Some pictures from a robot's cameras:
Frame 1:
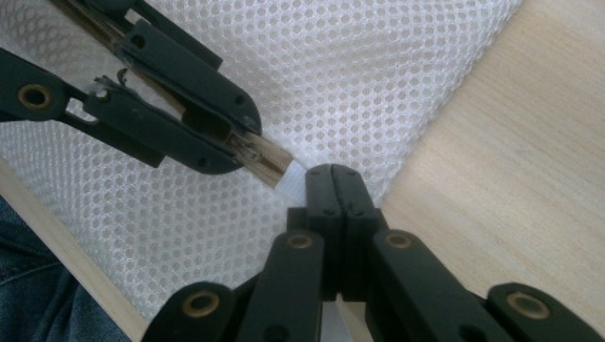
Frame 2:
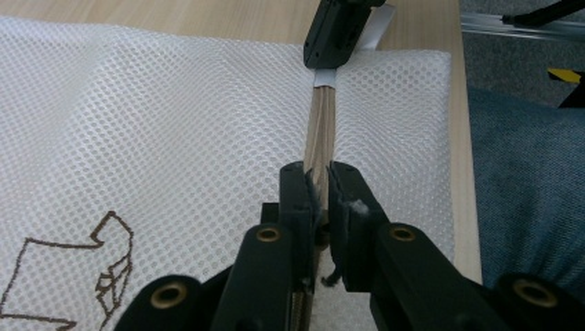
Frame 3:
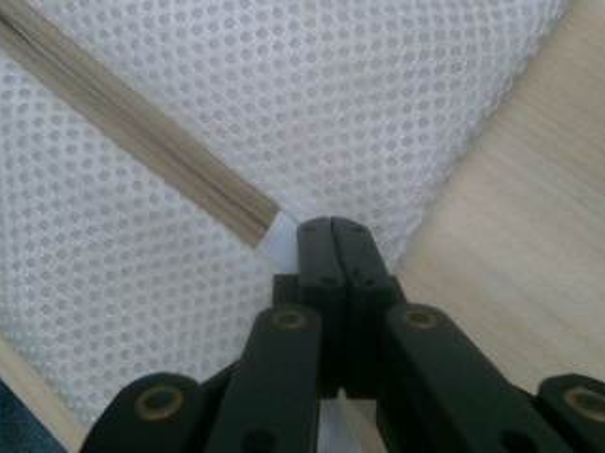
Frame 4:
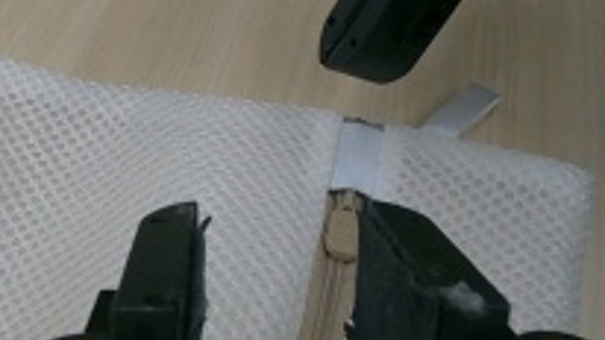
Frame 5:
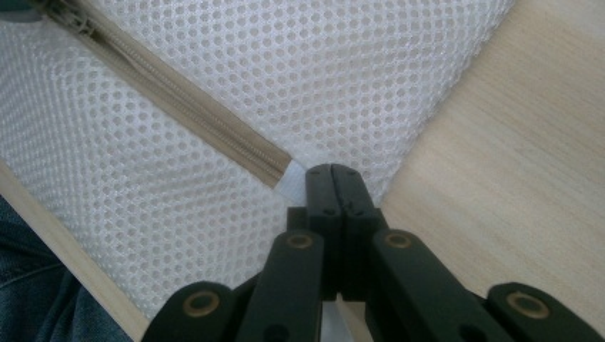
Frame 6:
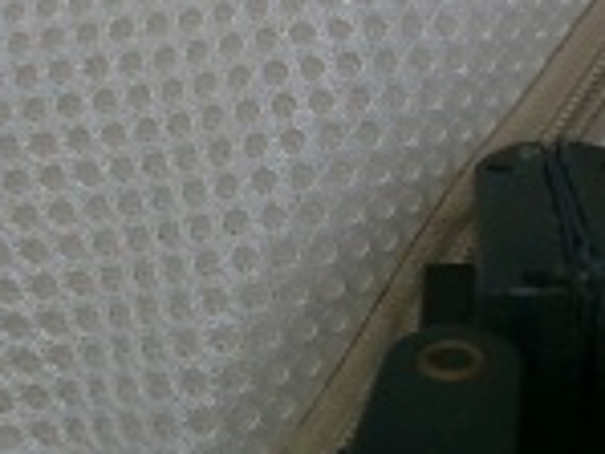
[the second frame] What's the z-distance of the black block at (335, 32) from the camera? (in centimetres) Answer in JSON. {"answer_cm": 15.9}
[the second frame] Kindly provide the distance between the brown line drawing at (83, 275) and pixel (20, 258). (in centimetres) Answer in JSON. {"answer_cm": 3.3}
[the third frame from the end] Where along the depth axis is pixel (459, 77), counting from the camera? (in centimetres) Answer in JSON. {"answer_cm": 24.2}
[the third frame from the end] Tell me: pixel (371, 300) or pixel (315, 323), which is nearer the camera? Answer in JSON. {"answer": "pixel (371, 300)"}
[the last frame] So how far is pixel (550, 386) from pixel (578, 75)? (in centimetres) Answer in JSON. {"answer_cm": 4.6}
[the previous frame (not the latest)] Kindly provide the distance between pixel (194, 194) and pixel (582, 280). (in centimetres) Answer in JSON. {"answer_cm": 13.3}
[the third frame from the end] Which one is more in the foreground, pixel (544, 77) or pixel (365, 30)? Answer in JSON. {"answer": "pixel (365, 30)"}
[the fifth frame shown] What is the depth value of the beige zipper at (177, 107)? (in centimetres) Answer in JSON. {"answer_cm": 11.7}
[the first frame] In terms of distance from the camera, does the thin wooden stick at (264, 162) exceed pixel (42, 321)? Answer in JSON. {"answer": false}
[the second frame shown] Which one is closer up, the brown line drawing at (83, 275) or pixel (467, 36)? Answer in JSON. {"answer": "brown line drawing at (83, 275)"}
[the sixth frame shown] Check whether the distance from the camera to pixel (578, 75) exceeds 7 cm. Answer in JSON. {"answer": true}
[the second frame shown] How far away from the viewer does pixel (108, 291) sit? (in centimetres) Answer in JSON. {"answer_cm": 13.5}
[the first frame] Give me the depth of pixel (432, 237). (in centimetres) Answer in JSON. {"answer_cm": 10.7}
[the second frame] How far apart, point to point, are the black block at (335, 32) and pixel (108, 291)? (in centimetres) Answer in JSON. {"answer_cm": 16.9}
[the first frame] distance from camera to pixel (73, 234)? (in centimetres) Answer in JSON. {"answer_cm": 11.8}
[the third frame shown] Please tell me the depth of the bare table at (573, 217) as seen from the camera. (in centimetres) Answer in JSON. {"answer_cm": 10.8}
